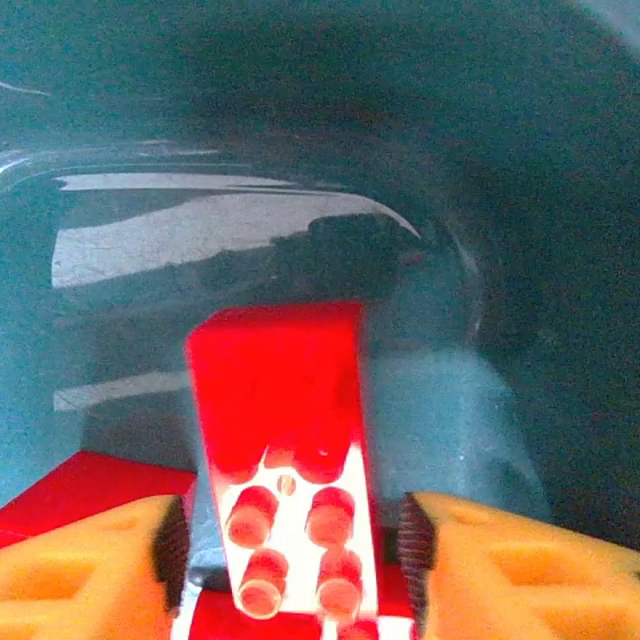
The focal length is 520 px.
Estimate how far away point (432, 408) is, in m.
0.12
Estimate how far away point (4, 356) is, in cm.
13.1
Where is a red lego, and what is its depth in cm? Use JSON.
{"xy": [91, 483], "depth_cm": 11.9}
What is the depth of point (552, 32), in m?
0.06
